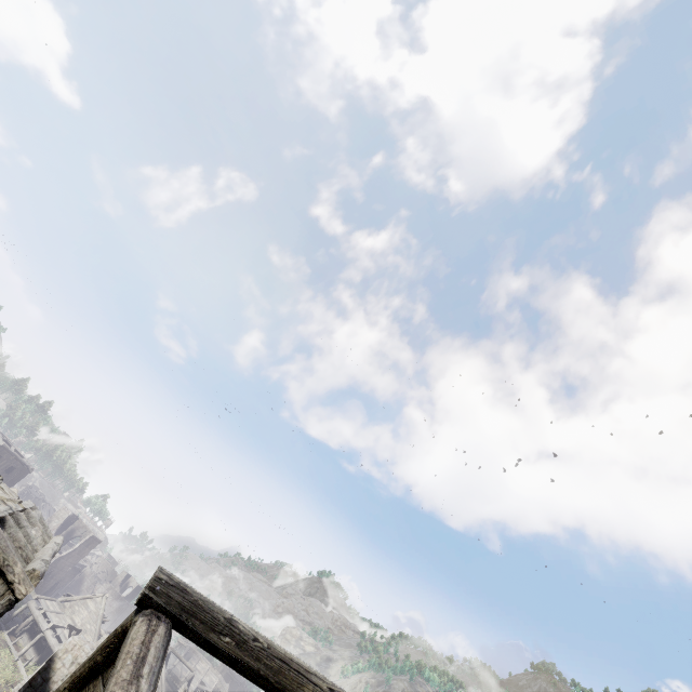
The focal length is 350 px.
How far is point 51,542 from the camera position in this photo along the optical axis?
14.6 meters

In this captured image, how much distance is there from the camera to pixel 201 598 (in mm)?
4418

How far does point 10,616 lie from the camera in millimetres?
32969

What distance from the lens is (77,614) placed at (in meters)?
34.7

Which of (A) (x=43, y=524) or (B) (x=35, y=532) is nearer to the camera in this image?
(B) (x=35, y=532)

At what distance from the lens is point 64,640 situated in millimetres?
31250

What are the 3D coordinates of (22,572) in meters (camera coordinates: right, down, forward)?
(-8.95, 6.26, 9.56)

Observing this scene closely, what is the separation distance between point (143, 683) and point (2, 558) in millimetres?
9944

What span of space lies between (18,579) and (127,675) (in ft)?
32.1

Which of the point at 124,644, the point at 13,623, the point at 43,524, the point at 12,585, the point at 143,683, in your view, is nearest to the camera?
the point at 143,683

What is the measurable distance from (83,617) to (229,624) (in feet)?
148

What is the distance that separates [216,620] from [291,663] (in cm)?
117

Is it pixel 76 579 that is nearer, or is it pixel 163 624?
pixel 163 624

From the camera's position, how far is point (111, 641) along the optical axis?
13.7 feet

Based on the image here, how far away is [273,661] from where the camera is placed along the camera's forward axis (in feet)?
14.5

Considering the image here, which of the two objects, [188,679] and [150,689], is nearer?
[150,689]

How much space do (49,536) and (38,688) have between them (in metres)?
5.55

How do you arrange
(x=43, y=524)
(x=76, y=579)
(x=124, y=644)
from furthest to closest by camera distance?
(x=76, y=579)
(x=43, y=524)
(x=124, y=644)

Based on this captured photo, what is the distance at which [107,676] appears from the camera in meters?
3.95

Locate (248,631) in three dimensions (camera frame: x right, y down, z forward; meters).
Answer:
(-1.26, 3.70, 4.47)

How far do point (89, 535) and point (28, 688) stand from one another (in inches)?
1947

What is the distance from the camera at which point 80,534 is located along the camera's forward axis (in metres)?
55.5

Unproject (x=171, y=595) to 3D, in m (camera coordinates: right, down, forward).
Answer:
(-2.13, 3.04, 4.23)
